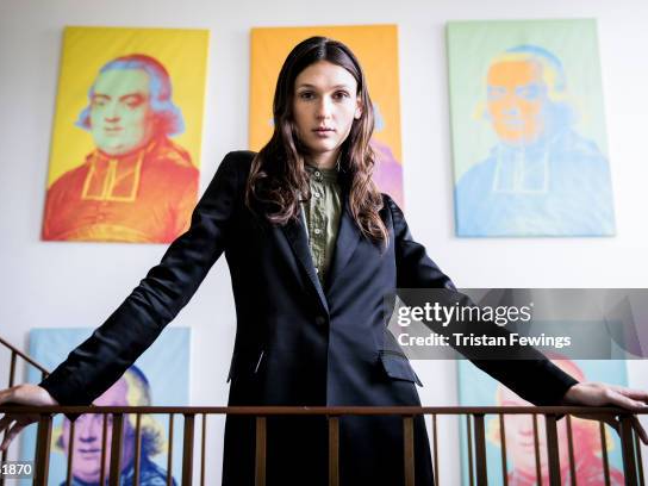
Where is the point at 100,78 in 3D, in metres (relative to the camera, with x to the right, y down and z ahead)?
(-1.32, -0.98, 3.63)

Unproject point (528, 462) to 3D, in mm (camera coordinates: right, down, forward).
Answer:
(1023, 1101, 3098)

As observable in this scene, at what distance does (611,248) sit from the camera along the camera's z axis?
3351 mm

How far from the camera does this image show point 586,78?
356 cm

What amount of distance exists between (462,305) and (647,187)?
2.56 m

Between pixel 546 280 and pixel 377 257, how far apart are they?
2.26 meters

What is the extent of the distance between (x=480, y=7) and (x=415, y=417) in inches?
122

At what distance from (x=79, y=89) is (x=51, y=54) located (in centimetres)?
32

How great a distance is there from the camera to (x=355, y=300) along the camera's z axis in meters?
1.27

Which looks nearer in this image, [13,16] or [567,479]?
[567,479]

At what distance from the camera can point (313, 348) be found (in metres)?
1.22

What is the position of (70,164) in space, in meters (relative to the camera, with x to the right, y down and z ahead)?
(-1.44, -0.44, 3.50)

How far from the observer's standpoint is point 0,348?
326 cm

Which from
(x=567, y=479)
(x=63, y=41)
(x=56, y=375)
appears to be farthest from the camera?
(x=63, y=41)

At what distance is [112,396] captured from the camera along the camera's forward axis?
321cm

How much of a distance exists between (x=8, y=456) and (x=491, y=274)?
2.70 m

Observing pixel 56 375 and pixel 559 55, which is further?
pixel 559 55

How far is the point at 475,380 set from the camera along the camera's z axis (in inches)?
126

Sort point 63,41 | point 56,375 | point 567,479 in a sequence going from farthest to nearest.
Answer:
1. point 63,41
2. point 567,479
3. point 56,375

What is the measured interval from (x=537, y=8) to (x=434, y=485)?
3.23 metres

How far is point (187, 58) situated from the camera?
3633mm

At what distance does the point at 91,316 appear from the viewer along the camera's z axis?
10.8ft
